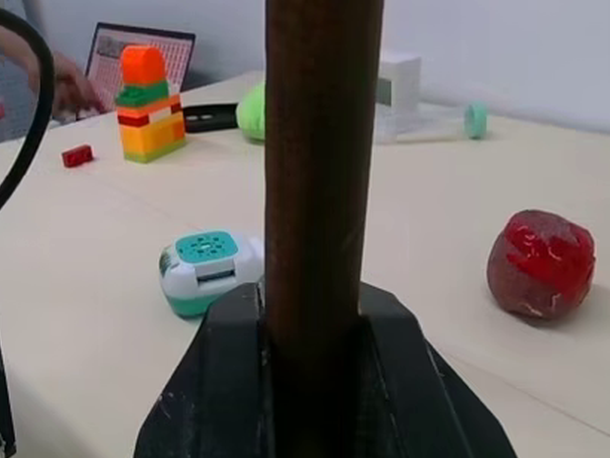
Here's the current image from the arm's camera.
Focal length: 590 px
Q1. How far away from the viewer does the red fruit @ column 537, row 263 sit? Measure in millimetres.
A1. Approximately 316 millimetres.

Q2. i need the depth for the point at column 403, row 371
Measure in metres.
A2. Approximately 0.070 metres.

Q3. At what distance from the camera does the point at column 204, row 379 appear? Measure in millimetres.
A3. Approximately 66 millimetres.

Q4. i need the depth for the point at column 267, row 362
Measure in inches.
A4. Approximately 2.8 inches.

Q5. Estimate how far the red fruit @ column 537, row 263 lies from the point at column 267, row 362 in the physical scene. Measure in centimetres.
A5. Approximately 27.4 centimetres.

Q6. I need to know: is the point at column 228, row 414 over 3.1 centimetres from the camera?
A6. Yes.

